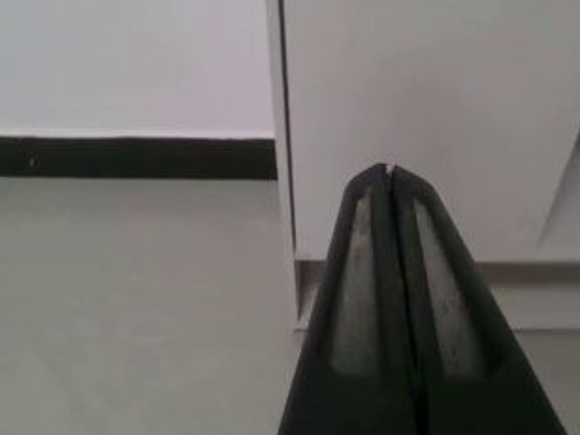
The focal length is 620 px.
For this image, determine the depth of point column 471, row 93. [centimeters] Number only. 48.1
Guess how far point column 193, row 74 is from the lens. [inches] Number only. 32.2
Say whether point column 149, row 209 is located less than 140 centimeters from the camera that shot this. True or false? true
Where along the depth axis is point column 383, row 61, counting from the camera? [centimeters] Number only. 46.1
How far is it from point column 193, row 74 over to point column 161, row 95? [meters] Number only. 0.057
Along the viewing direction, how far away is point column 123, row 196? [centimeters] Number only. 91.6
